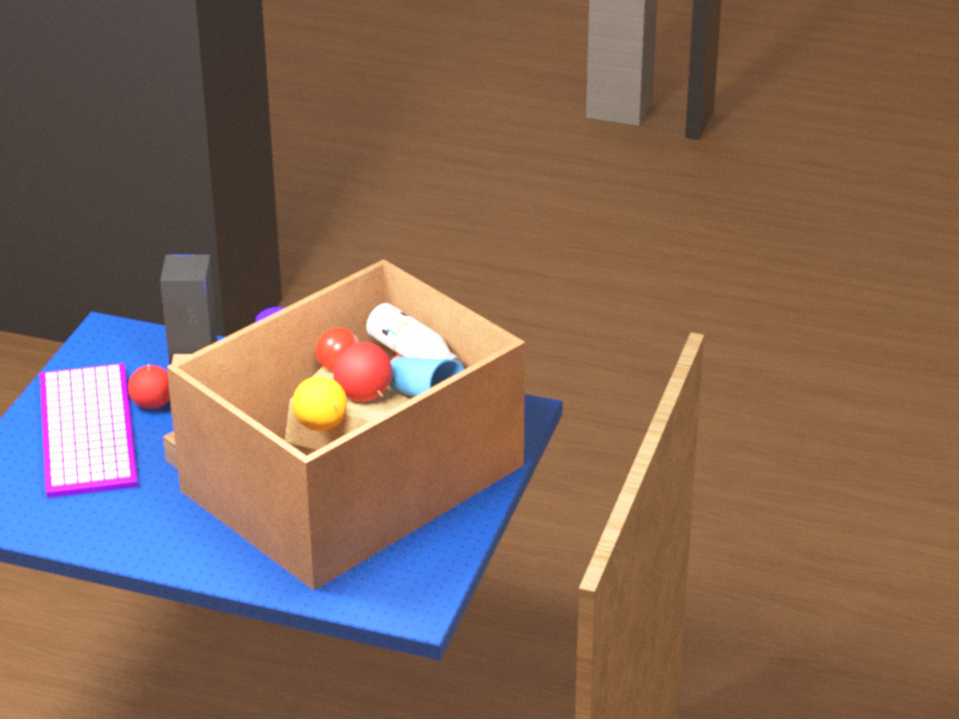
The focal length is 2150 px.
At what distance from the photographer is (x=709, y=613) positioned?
12.534ft

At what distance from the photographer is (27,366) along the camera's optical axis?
175.09 inches

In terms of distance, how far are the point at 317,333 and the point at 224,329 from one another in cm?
122.7

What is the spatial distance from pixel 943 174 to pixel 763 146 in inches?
16.99

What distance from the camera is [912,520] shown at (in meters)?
4.030

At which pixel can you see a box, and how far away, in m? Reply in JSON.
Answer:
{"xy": [188, 304], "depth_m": 3.223}

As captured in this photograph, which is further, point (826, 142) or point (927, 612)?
point (826, 142)

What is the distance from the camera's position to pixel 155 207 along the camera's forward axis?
166.64 inches

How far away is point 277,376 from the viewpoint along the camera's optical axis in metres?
3.138

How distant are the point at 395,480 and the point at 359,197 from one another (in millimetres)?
2125

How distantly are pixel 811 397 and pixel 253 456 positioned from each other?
5.727 ft

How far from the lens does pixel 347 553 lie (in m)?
2.948

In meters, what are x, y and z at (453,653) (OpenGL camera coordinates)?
(-0.046, -0.511, -3.738)

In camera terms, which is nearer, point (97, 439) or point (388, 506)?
point (388, 506)

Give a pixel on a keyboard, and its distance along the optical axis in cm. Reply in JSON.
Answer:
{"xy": [87, 430], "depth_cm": 320.5}

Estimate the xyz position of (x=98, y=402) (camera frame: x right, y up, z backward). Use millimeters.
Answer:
(-577, -66, -3262)

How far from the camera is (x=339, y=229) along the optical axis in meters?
4.887

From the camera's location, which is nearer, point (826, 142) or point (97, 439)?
point (97, 439)

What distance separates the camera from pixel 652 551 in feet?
10.033
